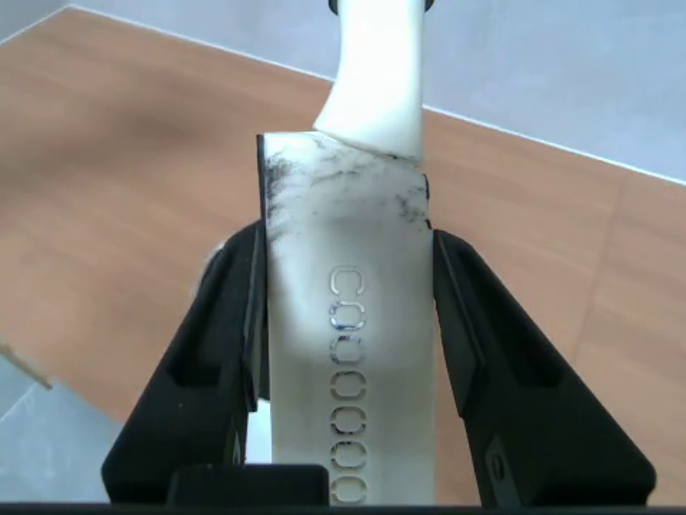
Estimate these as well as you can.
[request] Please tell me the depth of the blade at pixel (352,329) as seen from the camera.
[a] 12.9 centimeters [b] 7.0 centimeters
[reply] [a] 12.9 centimeters
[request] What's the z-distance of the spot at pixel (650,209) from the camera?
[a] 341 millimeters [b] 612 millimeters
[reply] [b] 612 millimeters
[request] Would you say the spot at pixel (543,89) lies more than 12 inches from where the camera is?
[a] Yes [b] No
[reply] [a] Yes
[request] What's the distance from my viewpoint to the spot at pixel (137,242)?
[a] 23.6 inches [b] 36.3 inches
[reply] [a] 23.6 inches
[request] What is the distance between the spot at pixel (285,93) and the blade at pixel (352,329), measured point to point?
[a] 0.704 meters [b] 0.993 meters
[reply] [a] 0.704 meters
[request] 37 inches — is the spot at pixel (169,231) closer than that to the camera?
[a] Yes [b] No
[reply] [a] Yes
